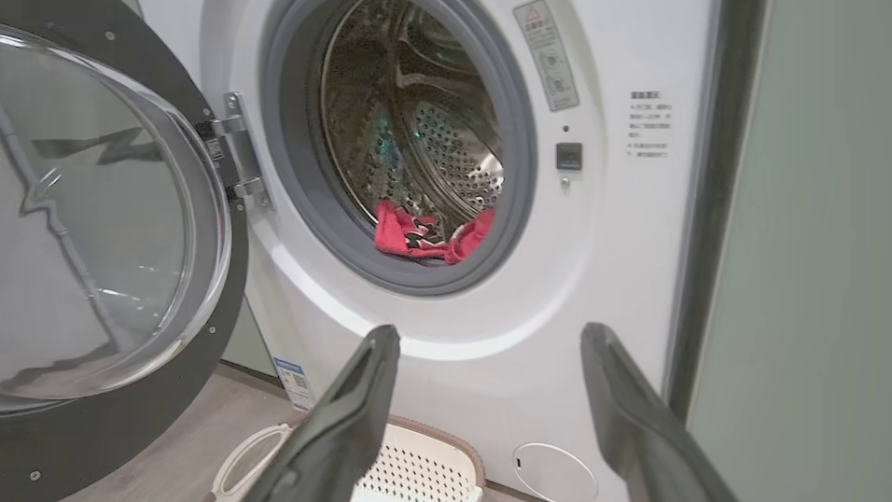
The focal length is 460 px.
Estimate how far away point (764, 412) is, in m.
0.437
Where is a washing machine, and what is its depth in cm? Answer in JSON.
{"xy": [506, 67], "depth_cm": 38.4}
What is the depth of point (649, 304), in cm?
41.7
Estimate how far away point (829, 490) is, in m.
0.448
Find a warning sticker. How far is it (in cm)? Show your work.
Location: (535, 16)
Opposite edges: (529, 3), (568, 107)
Span in the image = sqrt((568 - 529)^2 + (107 - 3)^2) = 111 px
True span: about 8.4 cm
Depth = focal length * true span / span in the image = 460 * 8.4 / 111 = 34.8 cm
